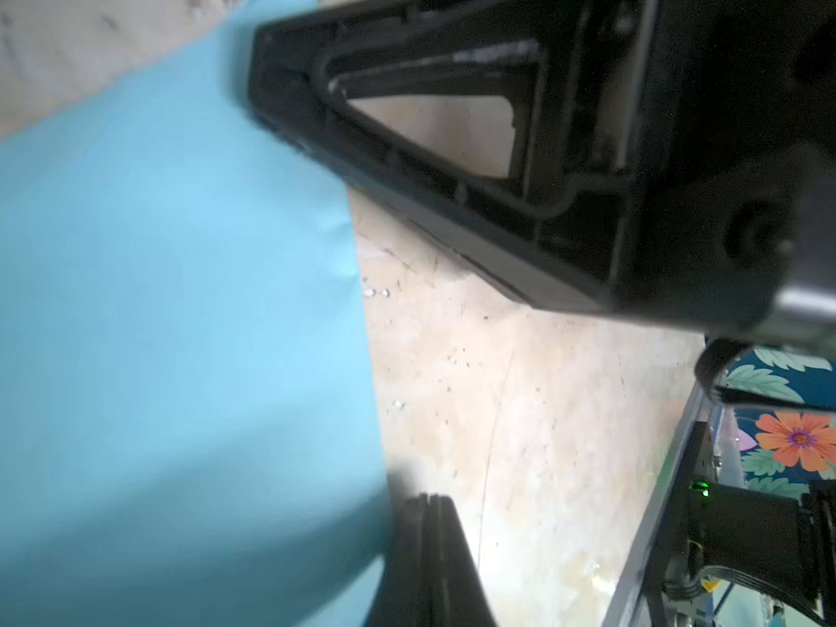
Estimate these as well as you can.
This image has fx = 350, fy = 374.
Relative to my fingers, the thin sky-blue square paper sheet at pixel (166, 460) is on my left.
